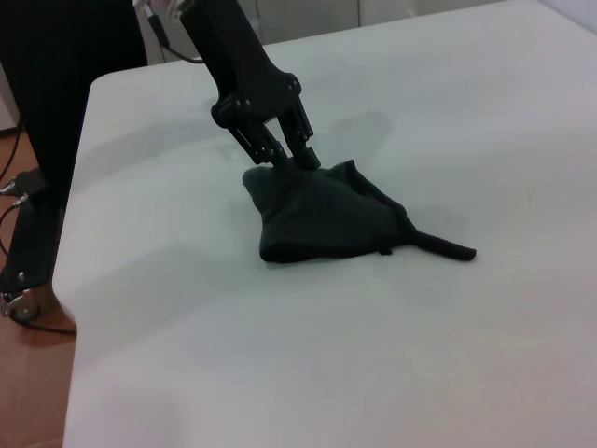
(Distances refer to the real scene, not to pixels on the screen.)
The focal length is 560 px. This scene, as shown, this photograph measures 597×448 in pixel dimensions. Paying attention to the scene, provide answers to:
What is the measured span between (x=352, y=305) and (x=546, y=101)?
324mm

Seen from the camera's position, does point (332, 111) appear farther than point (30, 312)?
No

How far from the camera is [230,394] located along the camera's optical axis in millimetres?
333

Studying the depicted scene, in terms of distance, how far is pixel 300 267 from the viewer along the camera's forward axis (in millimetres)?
410

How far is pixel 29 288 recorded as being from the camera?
4.278 ft

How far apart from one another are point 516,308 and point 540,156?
0.18 m

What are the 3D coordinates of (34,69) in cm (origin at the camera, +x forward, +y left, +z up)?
(119.6, 56.7, 32.7)

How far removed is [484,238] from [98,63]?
1.07 m

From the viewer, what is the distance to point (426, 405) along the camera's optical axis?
31.7 cm

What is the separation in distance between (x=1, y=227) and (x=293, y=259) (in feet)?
4.92

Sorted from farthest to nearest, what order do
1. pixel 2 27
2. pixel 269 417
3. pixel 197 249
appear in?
pixel 2 27 > pixel 197 249 > pixel 269 417

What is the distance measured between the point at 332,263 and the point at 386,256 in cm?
4.0

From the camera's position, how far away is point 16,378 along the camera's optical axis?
125.6cm

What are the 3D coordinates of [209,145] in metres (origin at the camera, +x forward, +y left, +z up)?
(0.550, 0.093, 0.078)

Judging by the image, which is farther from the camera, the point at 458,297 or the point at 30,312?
the point at 30,312

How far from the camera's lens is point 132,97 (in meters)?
0.64

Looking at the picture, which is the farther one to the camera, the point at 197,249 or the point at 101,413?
the point at 197,249

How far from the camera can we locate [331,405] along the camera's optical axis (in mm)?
322

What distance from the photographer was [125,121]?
59.9 cm

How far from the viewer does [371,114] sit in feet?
1.87

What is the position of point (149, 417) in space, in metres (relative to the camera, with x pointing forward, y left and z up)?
(0.325, 0.089, -0.110)

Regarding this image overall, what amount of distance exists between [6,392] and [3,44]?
0.73 metres

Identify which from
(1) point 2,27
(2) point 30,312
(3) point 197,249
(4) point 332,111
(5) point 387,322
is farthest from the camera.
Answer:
(2) point 30,312
